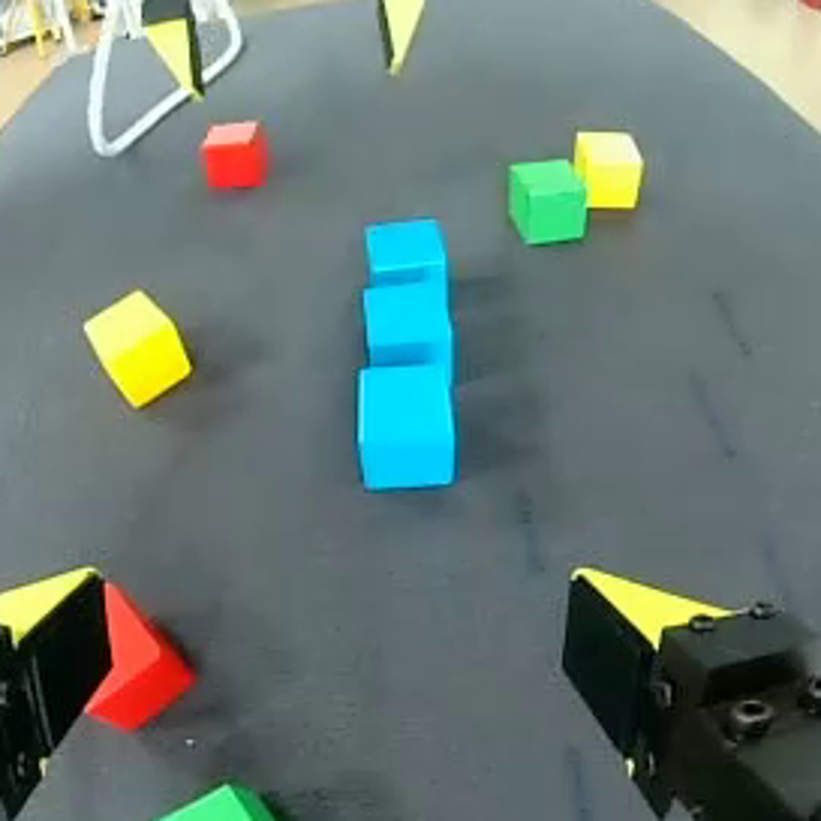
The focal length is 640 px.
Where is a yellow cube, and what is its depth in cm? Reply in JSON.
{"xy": [136, 341], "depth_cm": 23.9}
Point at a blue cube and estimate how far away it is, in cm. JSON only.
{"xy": [404, 401], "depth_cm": 20.4}
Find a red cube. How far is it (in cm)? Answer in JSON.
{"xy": [236, 145], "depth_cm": 34.6}
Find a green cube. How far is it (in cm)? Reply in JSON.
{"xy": [542, 190], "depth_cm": 27.9}
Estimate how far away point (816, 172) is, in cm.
32.5
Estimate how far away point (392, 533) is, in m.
0.204
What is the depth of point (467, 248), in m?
0.301
